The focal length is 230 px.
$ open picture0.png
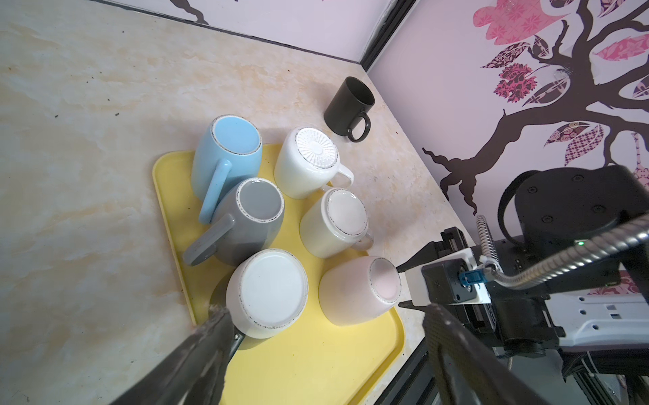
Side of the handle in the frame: left.
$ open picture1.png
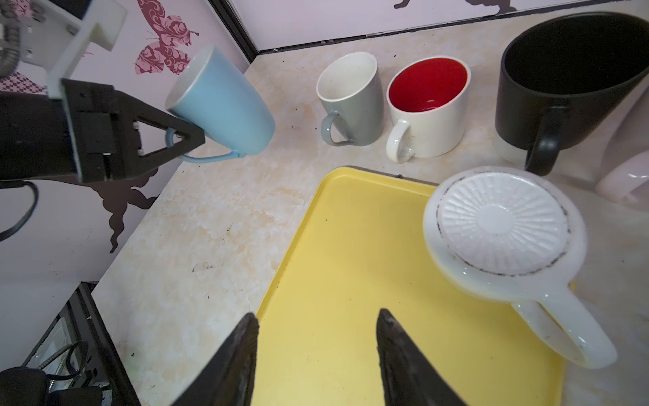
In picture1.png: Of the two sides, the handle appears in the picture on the right.
